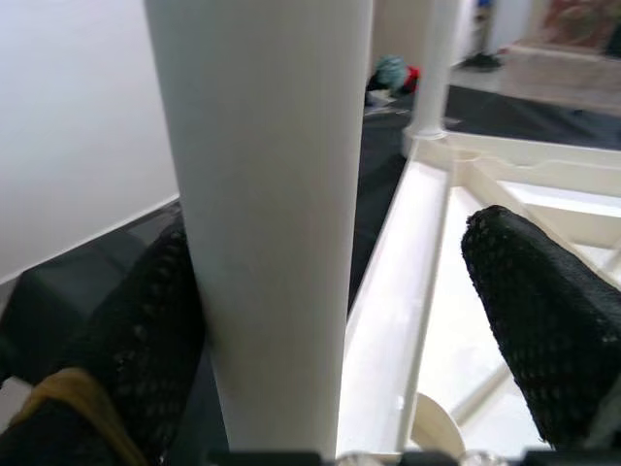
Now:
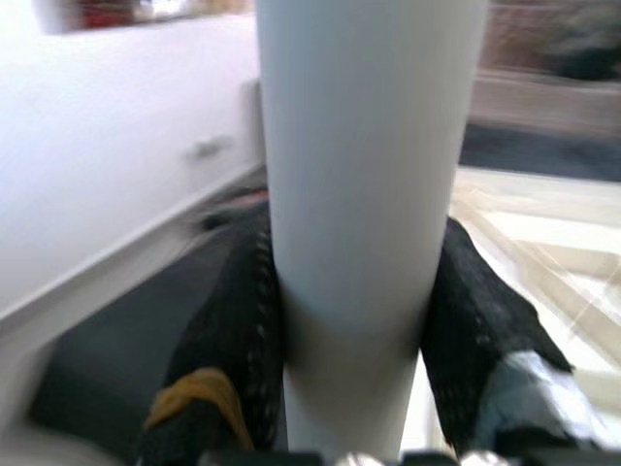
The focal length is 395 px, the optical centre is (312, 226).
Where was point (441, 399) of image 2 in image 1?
on the gripper
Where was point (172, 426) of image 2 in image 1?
on the gripper
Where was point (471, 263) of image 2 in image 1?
on the gripper
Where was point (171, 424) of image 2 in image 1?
on the gripper
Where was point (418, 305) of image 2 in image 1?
on the gripper
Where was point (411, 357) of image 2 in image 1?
on the gripper
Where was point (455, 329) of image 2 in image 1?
on the gripper
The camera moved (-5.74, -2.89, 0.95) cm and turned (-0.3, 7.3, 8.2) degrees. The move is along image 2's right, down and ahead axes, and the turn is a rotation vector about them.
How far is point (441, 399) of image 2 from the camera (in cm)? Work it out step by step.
Same point in image 1: it moves with the camera, so can't triangulate
Estimated depth: about 7.1 cm
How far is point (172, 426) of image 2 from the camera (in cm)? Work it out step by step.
Same point in image 1: it moves with the camera, so can't triangulate
Estimated depth: about 6.0 cm
